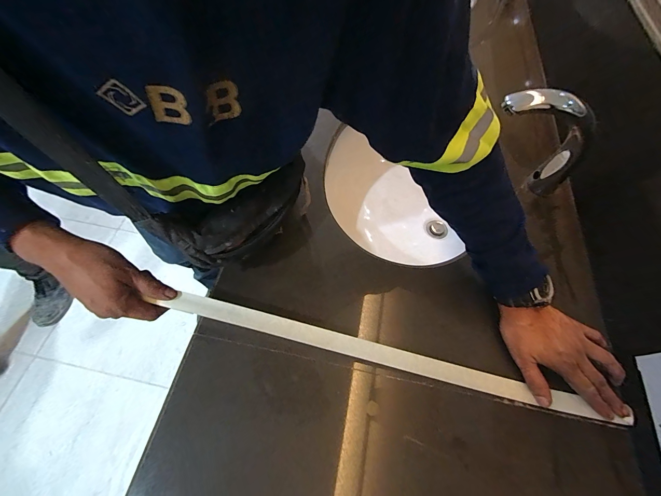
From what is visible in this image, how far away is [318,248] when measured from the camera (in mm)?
490

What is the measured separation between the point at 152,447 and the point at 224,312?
6.83 inches

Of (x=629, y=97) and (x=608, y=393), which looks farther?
(x=629, y=97)

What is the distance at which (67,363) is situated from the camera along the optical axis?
3.692 feet

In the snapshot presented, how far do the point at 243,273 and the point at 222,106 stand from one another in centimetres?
27.8

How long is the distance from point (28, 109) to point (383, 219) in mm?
634

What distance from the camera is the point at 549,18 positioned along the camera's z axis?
93.3 cm

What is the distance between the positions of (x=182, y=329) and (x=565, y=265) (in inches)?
50.44

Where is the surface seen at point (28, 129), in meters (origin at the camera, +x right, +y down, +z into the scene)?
(-0.208, -0.081, 0.197)

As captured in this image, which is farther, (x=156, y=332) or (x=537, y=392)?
(x=156, y=332)

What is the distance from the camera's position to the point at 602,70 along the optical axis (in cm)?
77.7

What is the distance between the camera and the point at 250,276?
0.448 meters

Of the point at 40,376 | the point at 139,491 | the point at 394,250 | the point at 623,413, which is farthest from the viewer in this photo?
the point at 40,376

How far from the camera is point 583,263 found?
47.6 cm

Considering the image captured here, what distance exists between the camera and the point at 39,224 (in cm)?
30.5

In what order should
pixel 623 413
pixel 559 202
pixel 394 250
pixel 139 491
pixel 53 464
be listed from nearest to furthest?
pixel 139 491
pixel 623 413
pixel 559 202
pixel 394 250
pixel 53 464

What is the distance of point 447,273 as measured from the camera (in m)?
0.518

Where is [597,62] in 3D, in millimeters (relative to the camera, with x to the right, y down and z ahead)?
(734, -509, 788)

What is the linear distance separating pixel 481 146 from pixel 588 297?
34.1 centimetres

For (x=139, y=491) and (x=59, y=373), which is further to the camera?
(x=59, y=373)

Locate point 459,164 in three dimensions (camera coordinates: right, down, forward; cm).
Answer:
(13.6, -8.8, 30.2)

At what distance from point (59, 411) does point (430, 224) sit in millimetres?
1463

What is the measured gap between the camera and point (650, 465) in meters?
0.338
